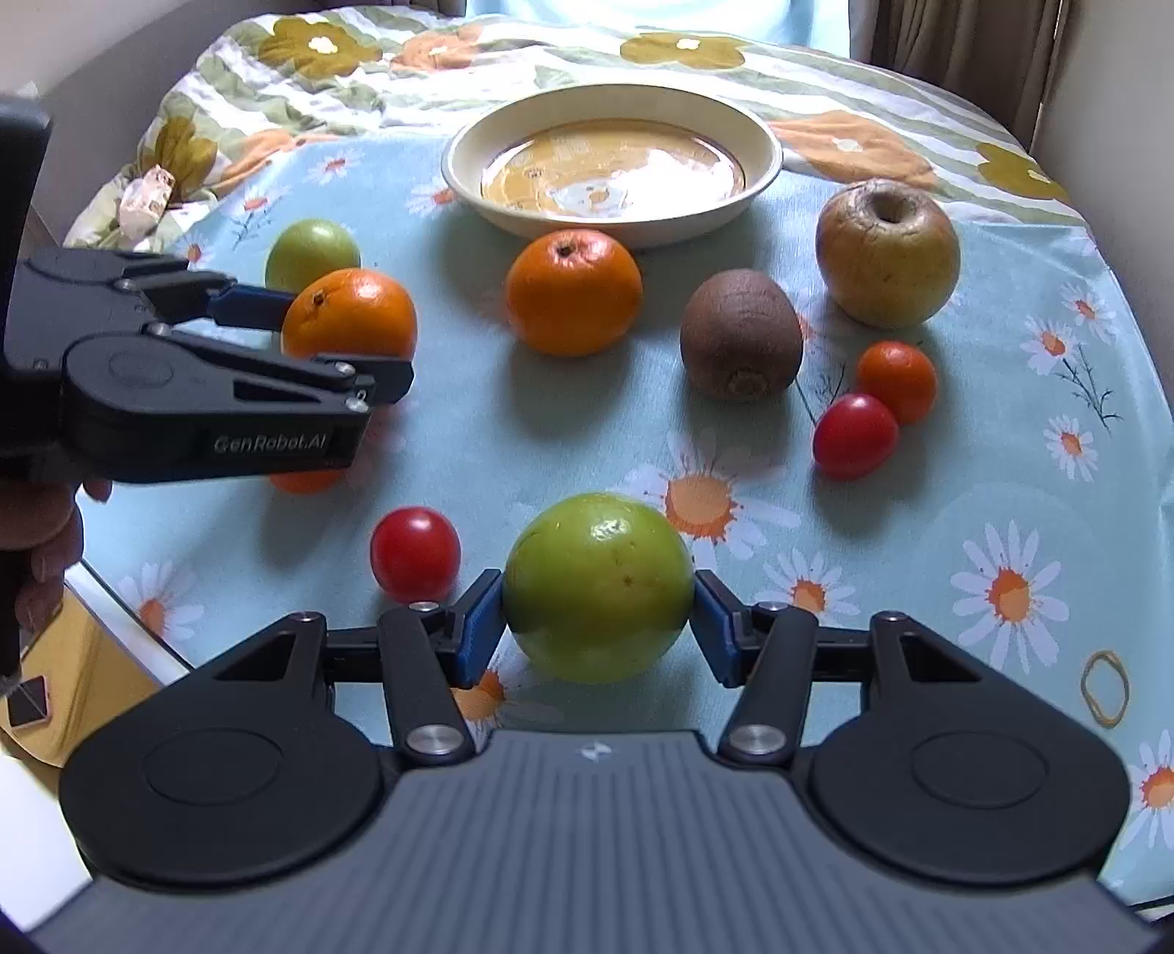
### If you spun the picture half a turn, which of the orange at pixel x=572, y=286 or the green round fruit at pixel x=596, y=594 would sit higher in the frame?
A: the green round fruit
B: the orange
A

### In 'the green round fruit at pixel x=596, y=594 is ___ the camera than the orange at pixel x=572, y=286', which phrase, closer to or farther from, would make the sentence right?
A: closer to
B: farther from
A

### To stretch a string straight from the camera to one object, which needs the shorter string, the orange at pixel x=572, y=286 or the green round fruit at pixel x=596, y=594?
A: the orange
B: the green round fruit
B

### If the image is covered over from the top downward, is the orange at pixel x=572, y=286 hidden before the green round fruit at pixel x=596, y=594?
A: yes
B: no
A

